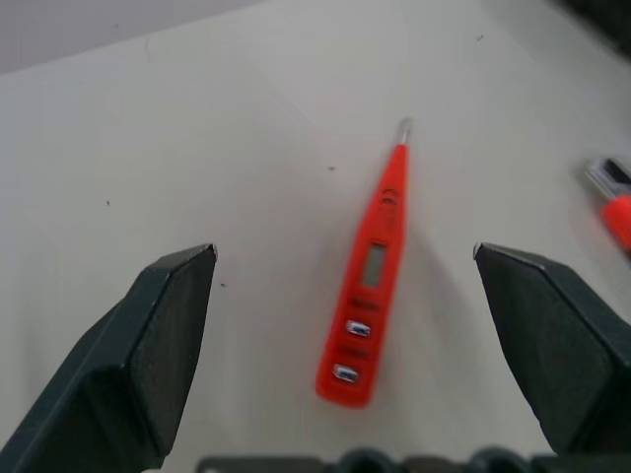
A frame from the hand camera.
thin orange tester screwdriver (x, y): (370,277)
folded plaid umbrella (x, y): No folded plaid umbrella in view.
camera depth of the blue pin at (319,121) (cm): Blue pin not visible.
